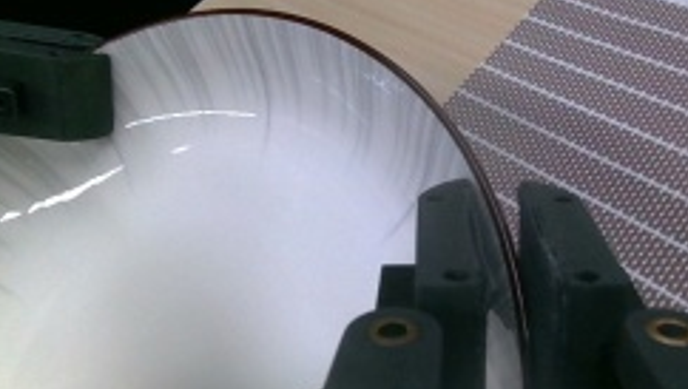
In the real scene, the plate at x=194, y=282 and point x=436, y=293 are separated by 12.2 centimeters, point to point.
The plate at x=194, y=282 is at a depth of 18.3 centimeters.
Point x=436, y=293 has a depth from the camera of 7.4 centimeters.
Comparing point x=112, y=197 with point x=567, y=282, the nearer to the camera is point x=567, y=282.
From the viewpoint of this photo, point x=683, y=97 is 16.7 centimeters away.
